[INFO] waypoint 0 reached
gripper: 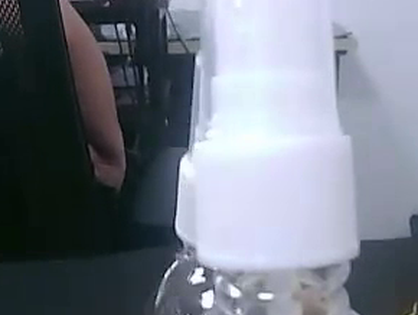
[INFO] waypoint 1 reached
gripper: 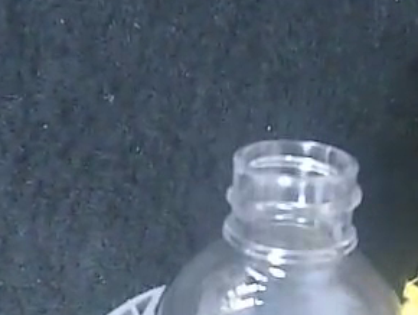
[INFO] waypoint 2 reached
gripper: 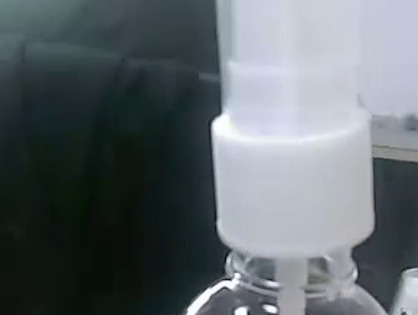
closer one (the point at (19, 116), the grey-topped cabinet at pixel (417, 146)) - the point at (19, 116)
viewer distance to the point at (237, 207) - 9.7 cm
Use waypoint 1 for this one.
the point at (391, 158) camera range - 17.1 cm
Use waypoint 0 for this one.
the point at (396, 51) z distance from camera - 150.1 cm
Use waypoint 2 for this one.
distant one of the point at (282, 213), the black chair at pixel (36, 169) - the black chair at pixel (36, 169)
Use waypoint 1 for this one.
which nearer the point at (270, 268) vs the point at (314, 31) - the point at (270, 268)
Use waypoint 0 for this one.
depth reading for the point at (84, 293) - 35.5 cm
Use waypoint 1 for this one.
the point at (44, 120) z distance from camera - 17.6 cm
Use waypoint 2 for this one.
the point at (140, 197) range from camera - 56.4 cm
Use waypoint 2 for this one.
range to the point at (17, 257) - 55.3 cm
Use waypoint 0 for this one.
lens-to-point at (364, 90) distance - 154.7 cm
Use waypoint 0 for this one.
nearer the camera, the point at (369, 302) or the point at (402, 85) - the point at (369, 302)
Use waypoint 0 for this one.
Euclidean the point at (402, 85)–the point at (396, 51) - 8.0 cm
